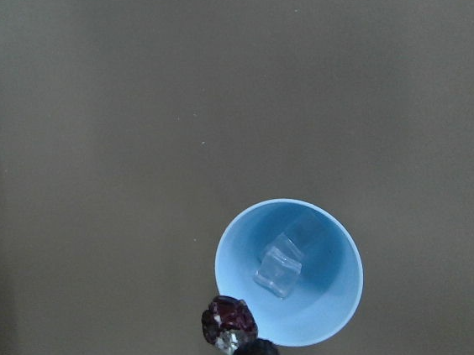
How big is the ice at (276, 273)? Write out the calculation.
True size ~ 3.1 cm
Edges: (268, 289), (289, 251)
Apparent size = sqrt((289 - 268)**2 + (289 - 251)**2) = 43 px
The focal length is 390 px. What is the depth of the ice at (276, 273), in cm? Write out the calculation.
Distance = focal length * true size / apparent size = 390 * 3.1 / 43 = 28.1 cm
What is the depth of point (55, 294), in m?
0.336
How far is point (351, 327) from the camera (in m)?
0.273
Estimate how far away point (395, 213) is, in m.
0.266
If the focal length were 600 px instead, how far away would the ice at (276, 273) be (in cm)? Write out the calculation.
Distance = focal length * true size / apparent size = 600 * 3.1 / 43 = 43.3 cm
